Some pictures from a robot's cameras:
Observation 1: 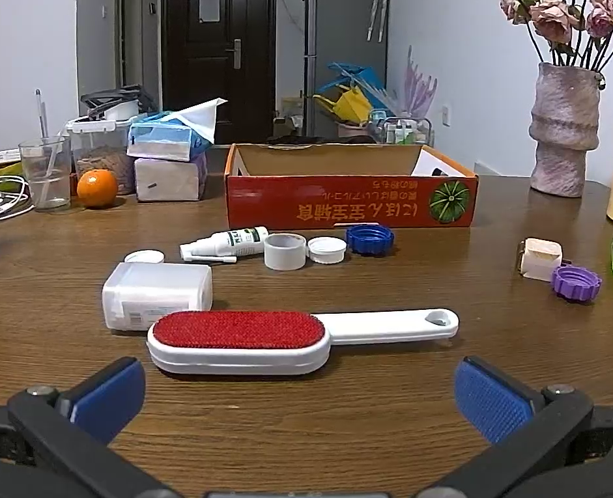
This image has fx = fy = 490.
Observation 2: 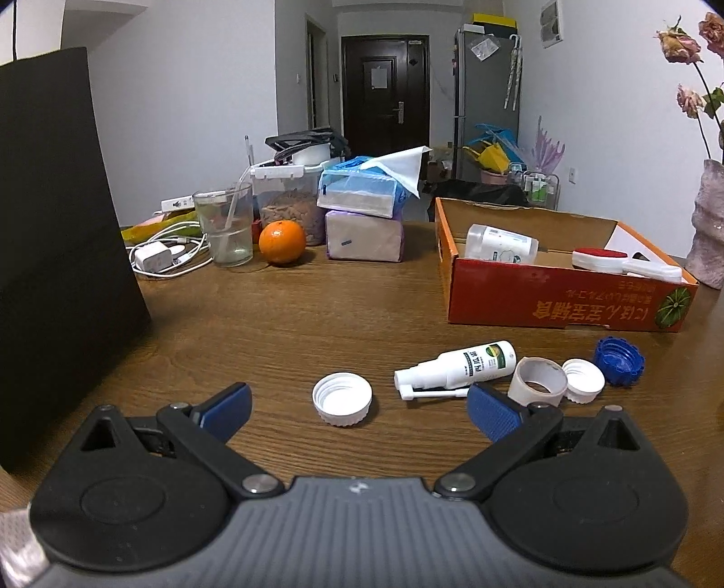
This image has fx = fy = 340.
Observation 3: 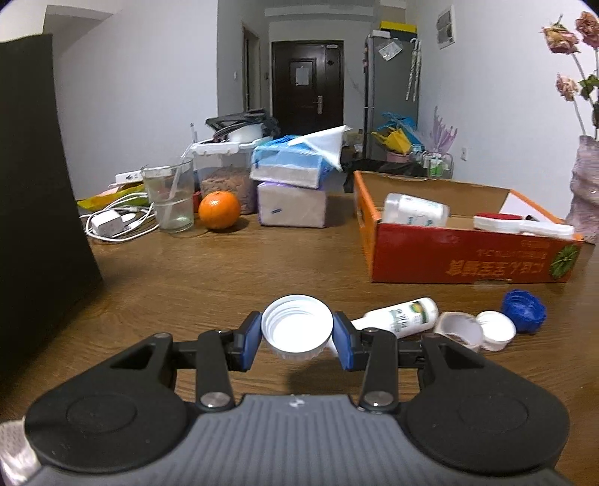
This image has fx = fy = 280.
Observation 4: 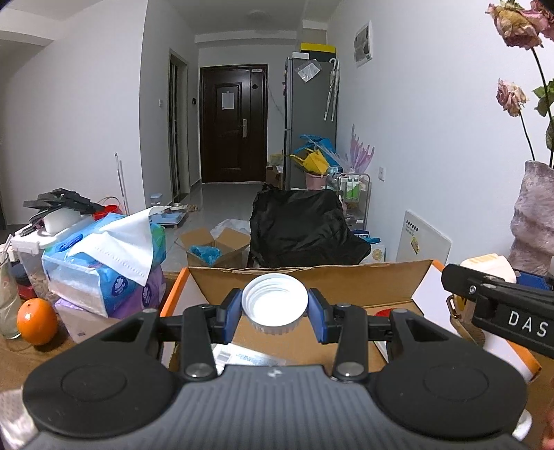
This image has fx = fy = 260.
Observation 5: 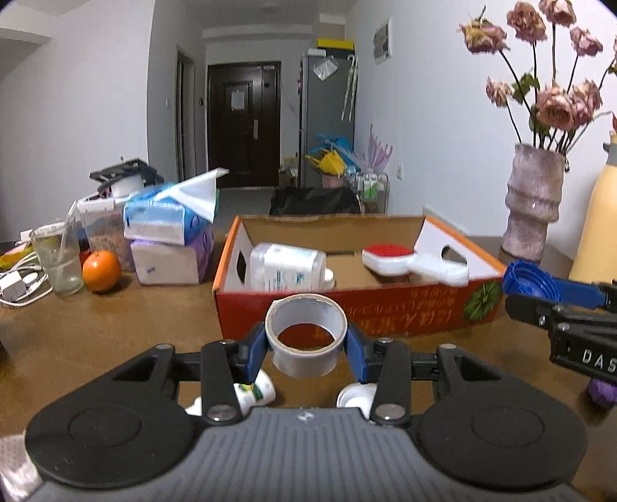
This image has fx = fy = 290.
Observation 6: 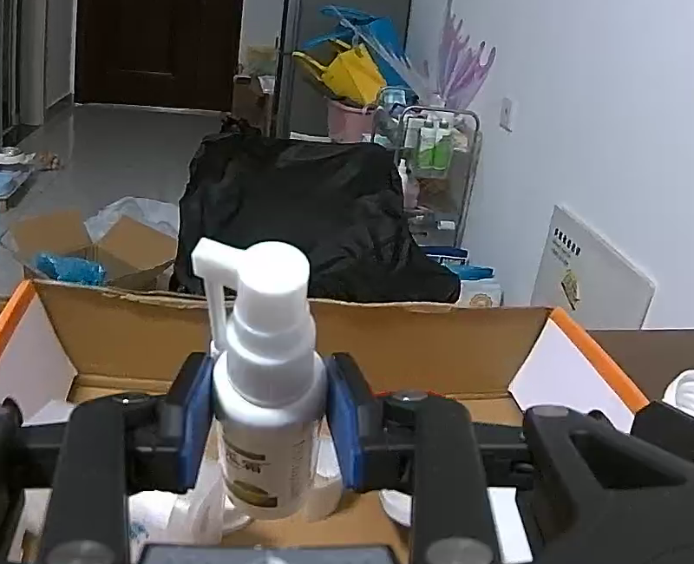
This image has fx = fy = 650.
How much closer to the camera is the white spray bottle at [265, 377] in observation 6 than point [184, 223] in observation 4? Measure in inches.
98.8

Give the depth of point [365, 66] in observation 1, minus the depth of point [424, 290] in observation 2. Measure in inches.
108.7

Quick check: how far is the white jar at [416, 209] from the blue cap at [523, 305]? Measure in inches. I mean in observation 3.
6.9

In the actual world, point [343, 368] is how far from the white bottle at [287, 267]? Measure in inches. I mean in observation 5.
4.9

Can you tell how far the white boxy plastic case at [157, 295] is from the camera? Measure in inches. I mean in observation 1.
14.6

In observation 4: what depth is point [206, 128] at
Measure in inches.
161.0

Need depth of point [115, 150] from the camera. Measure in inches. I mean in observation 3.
98.2

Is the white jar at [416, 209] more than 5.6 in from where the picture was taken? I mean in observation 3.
yes

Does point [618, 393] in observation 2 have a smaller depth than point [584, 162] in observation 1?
yes

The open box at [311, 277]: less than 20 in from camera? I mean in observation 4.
yes

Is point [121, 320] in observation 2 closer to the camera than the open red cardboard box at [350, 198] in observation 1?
yes

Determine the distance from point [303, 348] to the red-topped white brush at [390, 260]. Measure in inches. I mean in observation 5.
6.0

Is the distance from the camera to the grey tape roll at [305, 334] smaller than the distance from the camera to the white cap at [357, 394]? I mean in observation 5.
no

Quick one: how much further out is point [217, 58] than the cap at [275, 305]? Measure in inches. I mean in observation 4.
136.6

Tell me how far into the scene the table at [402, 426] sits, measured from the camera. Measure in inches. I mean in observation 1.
11.4

